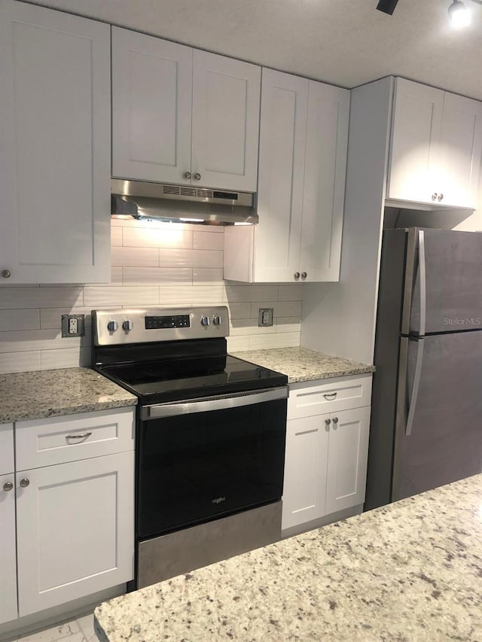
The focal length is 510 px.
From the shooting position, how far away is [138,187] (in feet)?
7.36

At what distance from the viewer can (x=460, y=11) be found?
5.09 feet

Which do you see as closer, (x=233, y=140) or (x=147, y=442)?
(x=147, y=442)

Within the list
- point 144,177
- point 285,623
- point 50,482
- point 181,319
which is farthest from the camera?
point 181,319

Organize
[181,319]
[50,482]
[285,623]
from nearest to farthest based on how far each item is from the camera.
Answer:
1. [285,623]
2. [50,482]
3. [181,319]

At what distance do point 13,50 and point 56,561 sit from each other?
1.92 meters

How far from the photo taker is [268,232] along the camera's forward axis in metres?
2.66

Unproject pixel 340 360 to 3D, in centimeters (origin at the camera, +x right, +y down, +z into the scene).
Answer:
(56, 22, 289)

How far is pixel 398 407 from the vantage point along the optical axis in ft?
8.63

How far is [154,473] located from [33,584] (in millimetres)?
578

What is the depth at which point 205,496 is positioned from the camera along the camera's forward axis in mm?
2229

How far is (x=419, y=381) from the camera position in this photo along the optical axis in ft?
8.54

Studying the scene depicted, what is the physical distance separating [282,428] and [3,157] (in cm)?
167

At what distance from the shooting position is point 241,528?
7.75 feet

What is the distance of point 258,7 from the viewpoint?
188 cm

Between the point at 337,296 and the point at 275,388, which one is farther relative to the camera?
the point at 337,296

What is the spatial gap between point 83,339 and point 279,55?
1.61 metres

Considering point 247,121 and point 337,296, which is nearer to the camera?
point 247,121

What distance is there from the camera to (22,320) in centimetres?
231

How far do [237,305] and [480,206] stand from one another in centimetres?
155

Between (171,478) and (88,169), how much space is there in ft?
4.33

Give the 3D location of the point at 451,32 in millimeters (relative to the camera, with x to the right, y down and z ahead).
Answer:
(824, -1129, 2010)

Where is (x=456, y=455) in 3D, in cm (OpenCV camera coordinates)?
(119, 75, 285)
